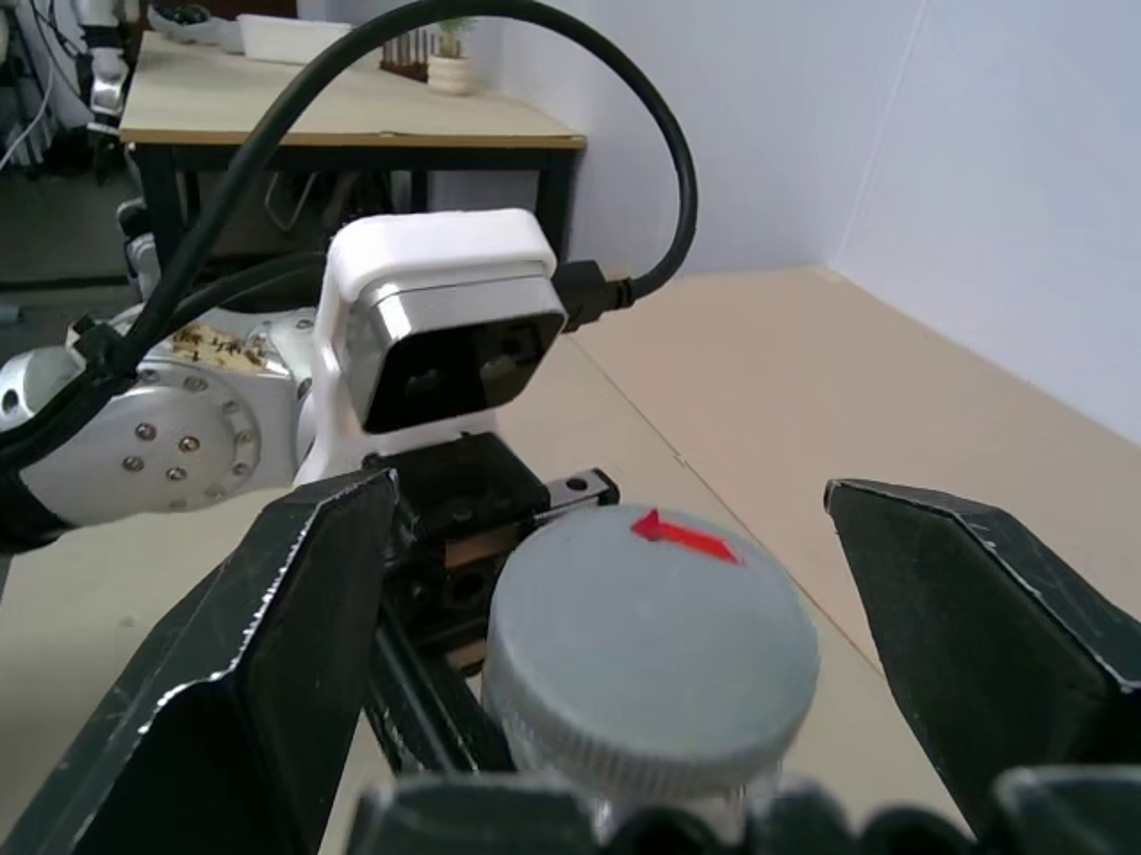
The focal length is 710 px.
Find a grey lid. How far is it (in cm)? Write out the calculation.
Location: (642, 651)
Edges: (487, 643), (815, 688)
Size in pixels = sqrt((815 - 487)^2 + (688 - 643)^2) = 331 px
Physical size ≈ 4.4 cm
Distance from the camera = focal length * physical size / size in pixels = 710 * 4.4 / 331 = 9.4 cm
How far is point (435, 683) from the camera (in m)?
0.126
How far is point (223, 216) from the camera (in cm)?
14.4
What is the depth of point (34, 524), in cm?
20.8
